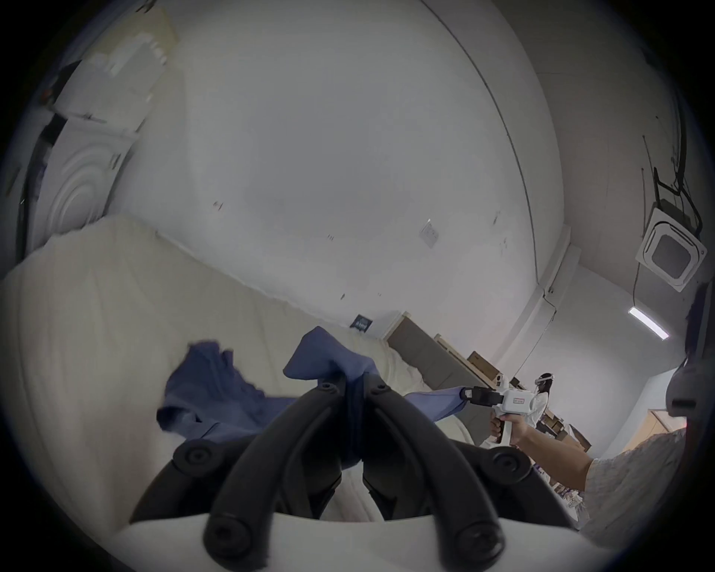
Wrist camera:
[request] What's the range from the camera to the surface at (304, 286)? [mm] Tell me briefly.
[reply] The distance from the camera to the surface at (304, 286) is 1302 millimetres.
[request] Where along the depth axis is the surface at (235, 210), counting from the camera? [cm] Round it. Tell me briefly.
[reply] The z-distance from the camera to the surface at (235, 210) is 93 centimetres.
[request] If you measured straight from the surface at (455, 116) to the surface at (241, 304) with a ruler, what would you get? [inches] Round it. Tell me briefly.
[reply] The surface at (241, 304) lies at a distance from the surface at (455, 116) of about 78 inches.
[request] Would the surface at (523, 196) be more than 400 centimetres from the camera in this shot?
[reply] no
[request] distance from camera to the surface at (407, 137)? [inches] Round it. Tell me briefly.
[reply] The surface at (407, 137) sits 46 inches from the camera.
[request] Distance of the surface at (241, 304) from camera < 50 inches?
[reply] yes
